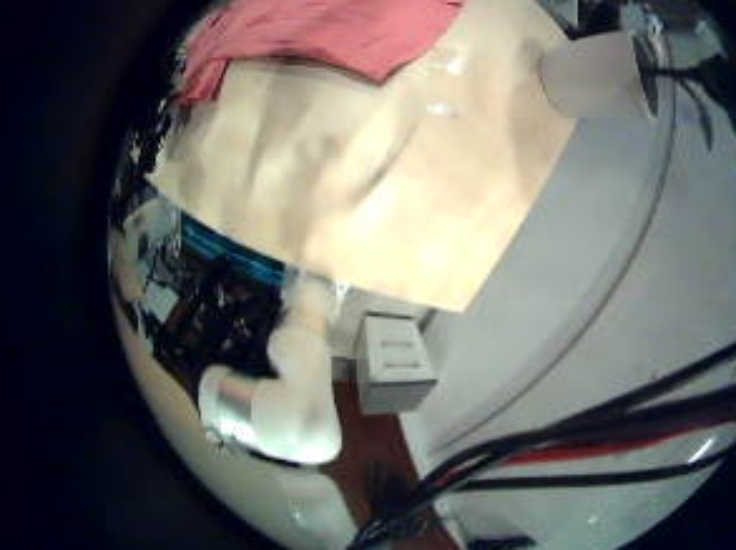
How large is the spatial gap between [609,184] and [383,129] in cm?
86.8

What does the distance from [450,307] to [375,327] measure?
0.909m

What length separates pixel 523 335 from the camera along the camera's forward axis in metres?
0.608

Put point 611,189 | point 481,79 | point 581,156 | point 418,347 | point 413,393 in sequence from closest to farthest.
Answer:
point 481,79
point 611,189
point 581,156
point 413,393
point 418,347

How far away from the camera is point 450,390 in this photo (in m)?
0.983

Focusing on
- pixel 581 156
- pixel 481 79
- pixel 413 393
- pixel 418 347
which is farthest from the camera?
pixel 418 347

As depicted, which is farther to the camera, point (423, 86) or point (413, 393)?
point (413, 393)

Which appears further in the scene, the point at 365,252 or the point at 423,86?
the point at 365,252

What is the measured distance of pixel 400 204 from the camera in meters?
0.297

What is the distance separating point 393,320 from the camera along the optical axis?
1378mm

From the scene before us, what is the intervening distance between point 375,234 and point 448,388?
3.649ft

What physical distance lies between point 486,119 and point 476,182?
0.383ft

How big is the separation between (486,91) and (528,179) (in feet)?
0.658

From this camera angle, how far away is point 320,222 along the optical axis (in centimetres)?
31.7

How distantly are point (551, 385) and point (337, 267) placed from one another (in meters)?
0.841

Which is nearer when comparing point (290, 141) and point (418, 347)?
point (290, 141)

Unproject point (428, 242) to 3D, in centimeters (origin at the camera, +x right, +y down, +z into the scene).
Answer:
(10.9, -6.0, 33.4)

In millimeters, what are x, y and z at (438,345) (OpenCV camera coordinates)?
(429, 480, 1173)

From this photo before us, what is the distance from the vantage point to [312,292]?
33.9cm

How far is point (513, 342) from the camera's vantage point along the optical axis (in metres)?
0.651

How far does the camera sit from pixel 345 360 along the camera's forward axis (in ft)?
5.839

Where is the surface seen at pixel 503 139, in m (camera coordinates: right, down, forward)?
(0.220, -0.242, 0.216)

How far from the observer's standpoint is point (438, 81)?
181 millimetres
